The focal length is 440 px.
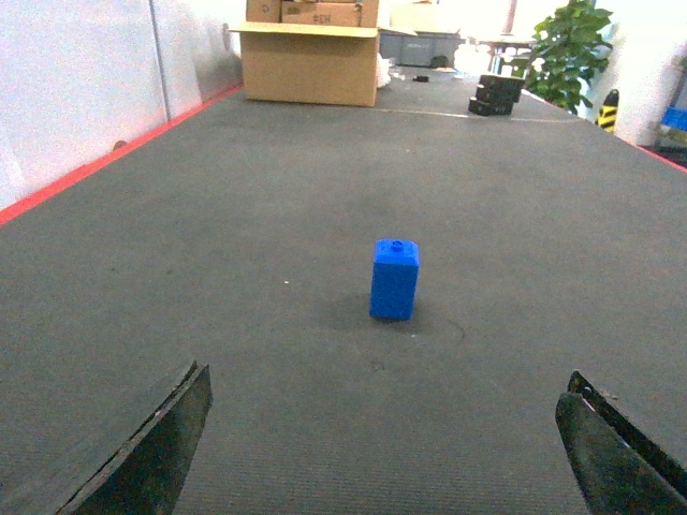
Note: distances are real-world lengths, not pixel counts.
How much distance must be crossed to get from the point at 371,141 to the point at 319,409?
2.863 ft

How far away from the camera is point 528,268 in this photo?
56.5 centimetres

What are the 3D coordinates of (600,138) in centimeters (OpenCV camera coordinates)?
(71.0, -37.7, 123.1)

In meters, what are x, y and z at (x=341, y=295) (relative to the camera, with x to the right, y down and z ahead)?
(-0.012, 0.029, 0.490)

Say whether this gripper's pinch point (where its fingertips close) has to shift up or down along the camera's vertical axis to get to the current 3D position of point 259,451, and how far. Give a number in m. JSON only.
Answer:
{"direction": "down", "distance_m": 0.111}

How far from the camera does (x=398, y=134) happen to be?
1.172 meters

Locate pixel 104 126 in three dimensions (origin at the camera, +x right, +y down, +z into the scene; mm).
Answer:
(-529, -308, 918)

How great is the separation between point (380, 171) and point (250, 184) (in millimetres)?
267

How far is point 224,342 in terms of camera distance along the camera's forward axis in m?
0.416

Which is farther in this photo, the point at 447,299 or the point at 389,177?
the point at 389,177

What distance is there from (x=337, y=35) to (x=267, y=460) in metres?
1.329

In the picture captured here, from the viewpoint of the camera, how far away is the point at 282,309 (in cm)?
46.4

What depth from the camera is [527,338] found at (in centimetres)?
43.9

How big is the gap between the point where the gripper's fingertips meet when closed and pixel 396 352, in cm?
31.9

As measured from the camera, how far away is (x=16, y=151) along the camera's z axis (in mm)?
691

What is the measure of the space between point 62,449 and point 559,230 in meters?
0.679

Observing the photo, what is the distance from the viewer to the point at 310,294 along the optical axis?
0.490 metres

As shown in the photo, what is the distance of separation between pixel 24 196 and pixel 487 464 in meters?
0.801

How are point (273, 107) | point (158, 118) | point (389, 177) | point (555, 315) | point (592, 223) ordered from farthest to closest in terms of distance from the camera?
1. point (273, 107)
2. point (158, 118)
3. point (389, 177)
4. point (592, 223)
5. point (555, 315)

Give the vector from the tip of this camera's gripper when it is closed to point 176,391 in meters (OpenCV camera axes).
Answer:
(-0.063, 0.015, 0.033)

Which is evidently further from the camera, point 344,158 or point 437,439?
point 344,158

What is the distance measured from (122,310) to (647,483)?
479mm

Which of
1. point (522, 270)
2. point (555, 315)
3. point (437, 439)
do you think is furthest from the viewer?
point (522, 270)

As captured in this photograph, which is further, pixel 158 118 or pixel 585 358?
pixel 158 118

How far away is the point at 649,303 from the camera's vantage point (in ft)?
1.662

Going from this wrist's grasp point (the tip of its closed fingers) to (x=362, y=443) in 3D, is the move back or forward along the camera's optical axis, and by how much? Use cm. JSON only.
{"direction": "forward", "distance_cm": 22.6}

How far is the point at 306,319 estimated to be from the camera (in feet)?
1.476
